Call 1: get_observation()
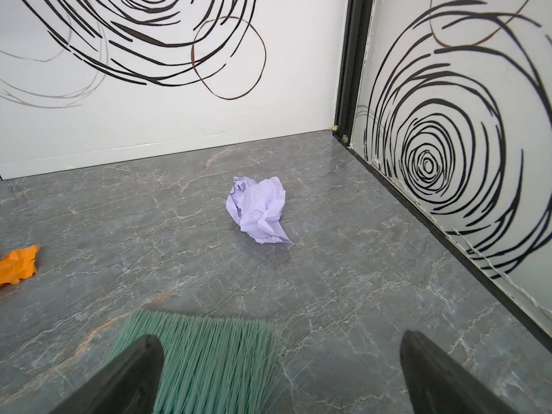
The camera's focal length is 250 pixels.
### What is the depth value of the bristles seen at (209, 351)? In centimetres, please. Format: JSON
{"value_cm": 19.3}

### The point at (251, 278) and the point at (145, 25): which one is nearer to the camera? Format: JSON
{"value": "point at (251, 278)"}

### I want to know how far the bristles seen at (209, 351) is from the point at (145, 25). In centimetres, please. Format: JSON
{"value_cm": 41.6}

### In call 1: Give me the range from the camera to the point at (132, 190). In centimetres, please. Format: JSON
{"value_cm": 35.5}

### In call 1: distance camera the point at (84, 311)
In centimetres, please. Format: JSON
{"value_cm": 22.2}

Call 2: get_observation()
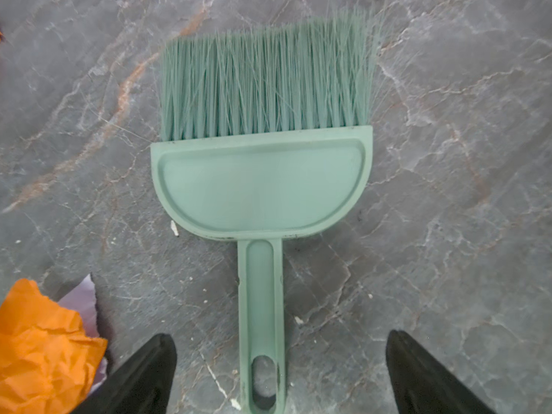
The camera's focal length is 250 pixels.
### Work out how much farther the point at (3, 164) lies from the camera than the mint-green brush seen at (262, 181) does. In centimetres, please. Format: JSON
{"value_cm": 2.6}

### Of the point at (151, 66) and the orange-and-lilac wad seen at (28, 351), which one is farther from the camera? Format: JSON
{"value": "point at (151, 66)"}

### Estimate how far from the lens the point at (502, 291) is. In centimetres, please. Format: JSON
{"value_cm": 11.7}

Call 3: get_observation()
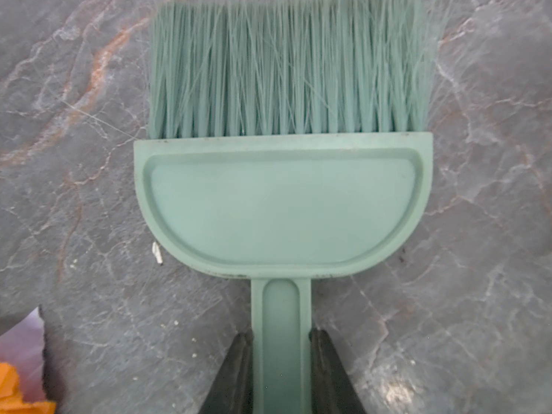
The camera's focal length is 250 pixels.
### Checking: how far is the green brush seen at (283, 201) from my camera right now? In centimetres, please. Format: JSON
{"value_cm": 9.5}

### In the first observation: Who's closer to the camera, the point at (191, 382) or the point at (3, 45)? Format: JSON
{"value": "point at (191, 382)"}

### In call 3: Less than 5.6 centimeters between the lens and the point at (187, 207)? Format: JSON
{"value": false}

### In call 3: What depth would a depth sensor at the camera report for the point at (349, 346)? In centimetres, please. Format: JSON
{"value_cm": 9.7}

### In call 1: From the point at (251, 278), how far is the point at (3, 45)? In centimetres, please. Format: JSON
{"value_cm": 45.2}

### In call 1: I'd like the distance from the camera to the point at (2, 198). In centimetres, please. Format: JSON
{"value_cm": 35.4}

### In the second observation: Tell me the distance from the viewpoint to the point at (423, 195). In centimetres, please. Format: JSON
{"value_cm": 12.8}

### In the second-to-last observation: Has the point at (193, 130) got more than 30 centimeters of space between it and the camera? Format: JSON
{"value": false}

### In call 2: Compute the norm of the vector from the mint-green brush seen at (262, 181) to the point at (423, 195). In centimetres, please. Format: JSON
{"value_cm": 8.4}

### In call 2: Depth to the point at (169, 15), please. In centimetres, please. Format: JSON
{"value_cm": 16.5}

